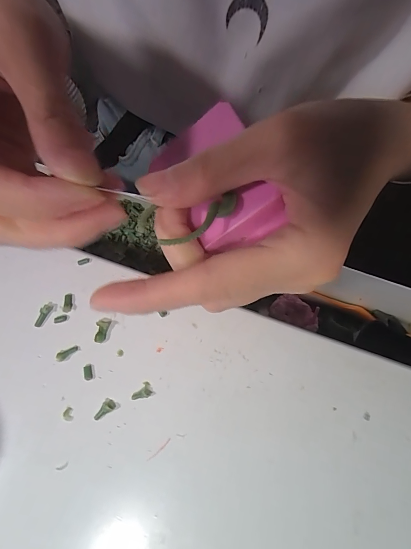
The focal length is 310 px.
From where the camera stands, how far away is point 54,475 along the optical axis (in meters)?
0.145

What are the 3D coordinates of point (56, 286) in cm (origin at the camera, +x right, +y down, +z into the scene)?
(-8.7, 0.7, 17.7)

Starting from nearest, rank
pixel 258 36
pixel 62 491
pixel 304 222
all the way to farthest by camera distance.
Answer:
pixel 304 222
pixel 62 491
pixel 258 36

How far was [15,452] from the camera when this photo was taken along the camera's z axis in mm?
147

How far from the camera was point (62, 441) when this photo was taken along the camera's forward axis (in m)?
0.151

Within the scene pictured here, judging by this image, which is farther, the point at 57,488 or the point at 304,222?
the point at 57,488

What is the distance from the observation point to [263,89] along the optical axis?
193 mm

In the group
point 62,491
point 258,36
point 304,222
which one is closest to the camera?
point 304,222

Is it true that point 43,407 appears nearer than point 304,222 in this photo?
No

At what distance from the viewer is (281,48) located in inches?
6.79

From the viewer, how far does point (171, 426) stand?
0.155 meters

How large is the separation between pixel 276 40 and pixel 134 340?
17.8cm

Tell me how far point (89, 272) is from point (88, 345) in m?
0.042

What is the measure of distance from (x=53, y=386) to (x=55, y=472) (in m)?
0.041

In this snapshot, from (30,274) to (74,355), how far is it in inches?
2.20

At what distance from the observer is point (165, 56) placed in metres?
0.199

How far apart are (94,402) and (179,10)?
212 millimetres

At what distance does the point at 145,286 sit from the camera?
107 millimetres

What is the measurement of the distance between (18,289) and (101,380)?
0.240ft

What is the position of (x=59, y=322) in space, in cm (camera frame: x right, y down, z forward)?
(-8.2, 2.7, 16.9)

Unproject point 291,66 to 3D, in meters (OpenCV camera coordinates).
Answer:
(0.048, -0.117, 0.180)

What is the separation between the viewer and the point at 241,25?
175mm

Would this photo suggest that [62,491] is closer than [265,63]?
Yes
